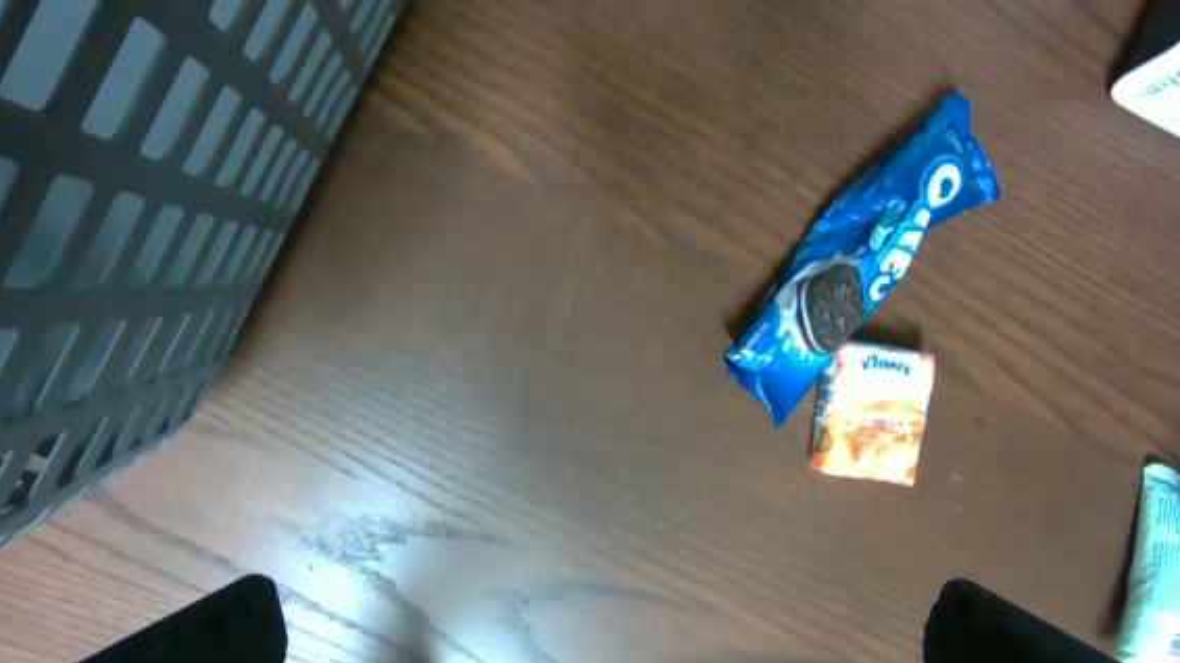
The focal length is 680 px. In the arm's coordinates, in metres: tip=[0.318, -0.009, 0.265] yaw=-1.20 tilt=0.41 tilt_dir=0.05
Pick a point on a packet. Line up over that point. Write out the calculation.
Packet: at (932, 180)
Going straight down, the gripper lands at: (529, 406)
Error right in the image ≈ 0.199 m
Error up in the image ≈ 0.118 m
Image right, in the arm's axes = (cos(yaw), sin(yaw)) = (cos(-1.20), sin(-1.20)) = (0.362, -0.932)
Image up, in the arm's axes = (-sin(yaw), cos(yaw)) = (0.932, 0.362)
Move = error right * image right + error up * image up = 0.199 * (0.362, -0.932) + 0.118 * (0.932, 0.362) = (0.182, -0.143) m
Target = tip + move = (0.318, -0.009) + (0.182, -0.143) = (0.500, -0.152) m
Distance to move = sqrt(0.182^2 + (-0.143)^2) = 0.231 m
Lined up before the move (within 0.02 m)? 0.231 >= 0.02, so no
